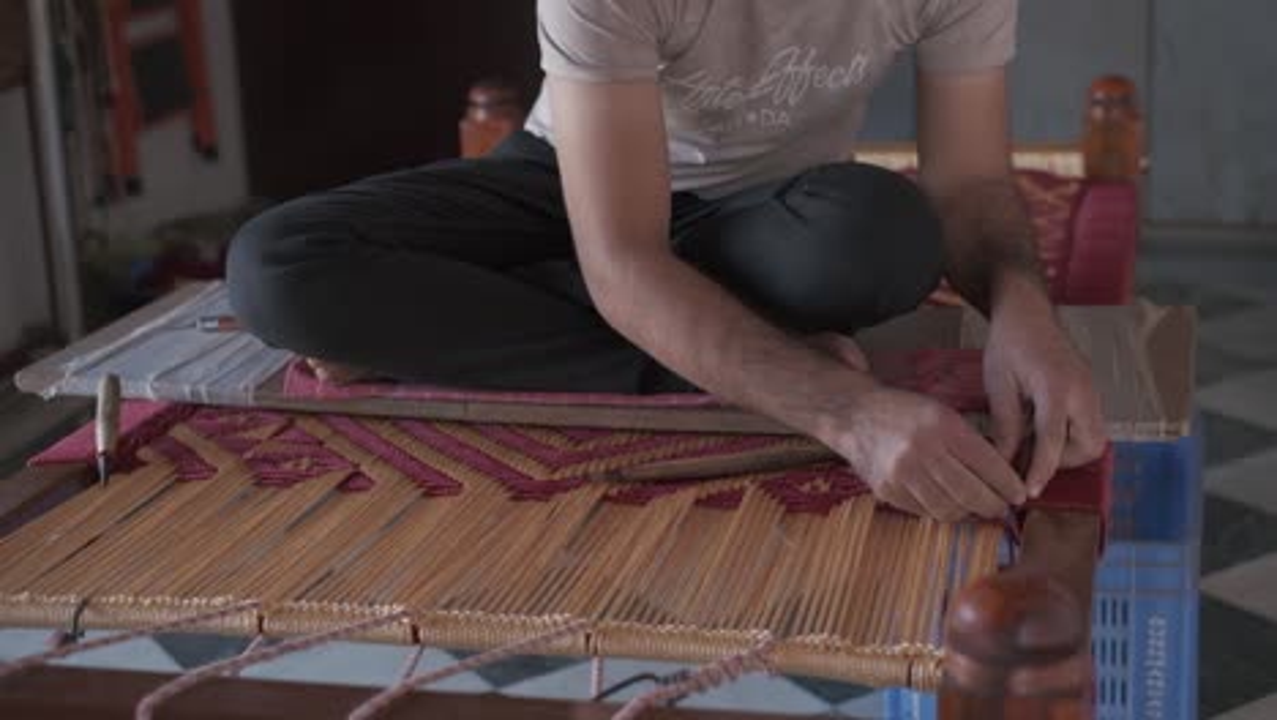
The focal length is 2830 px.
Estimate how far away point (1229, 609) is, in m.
3.216
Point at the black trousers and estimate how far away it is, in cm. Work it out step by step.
Location: (527, 282)
Endpoints: (227, 282), (937, 249)
Apparent span = √((937 − 227)² + (282 − 249)²) = 711 px
Actual span ≈ 65.0 cm
Distance from the camera = focal length × actual span ÷ apparent span = 2830 × 65.0 ÷ 711 = 258.7 cm
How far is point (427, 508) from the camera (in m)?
2.398
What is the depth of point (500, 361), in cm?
261.5
